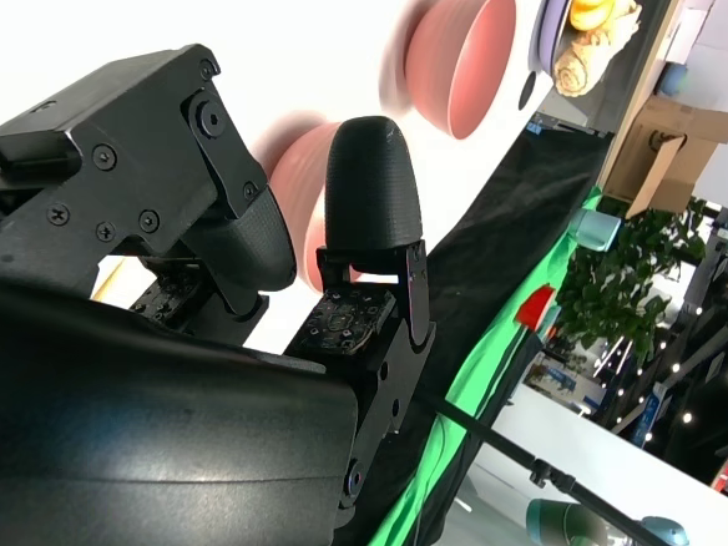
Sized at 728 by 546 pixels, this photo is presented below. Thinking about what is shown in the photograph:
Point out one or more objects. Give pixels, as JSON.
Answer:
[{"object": "bowl", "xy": [466, 57]}]

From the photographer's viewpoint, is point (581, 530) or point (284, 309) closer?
point (284, 309)

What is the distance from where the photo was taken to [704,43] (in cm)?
167.7

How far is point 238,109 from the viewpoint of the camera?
27.0 cm

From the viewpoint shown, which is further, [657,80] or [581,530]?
[657,80]

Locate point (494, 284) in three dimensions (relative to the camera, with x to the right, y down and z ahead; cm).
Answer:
(24.0, 2.2, 90.5)

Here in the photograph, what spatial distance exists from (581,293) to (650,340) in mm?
578

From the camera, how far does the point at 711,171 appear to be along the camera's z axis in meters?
1.950

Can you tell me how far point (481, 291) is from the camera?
90.6 cm

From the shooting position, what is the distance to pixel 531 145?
99.1 cm

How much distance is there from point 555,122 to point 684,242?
2776 millimetres

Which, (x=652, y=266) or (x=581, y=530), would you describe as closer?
(x=581, y=530)

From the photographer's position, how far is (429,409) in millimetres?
955

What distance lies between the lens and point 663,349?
451.7 centimetres

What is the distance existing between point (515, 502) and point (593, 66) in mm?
1454

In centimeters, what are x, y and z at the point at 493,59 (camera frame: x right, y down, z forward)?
(11.1, -18.4, 41.9)

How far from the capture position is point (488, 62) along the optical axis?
0.422m

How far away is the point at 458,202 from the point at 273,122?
1.370ft
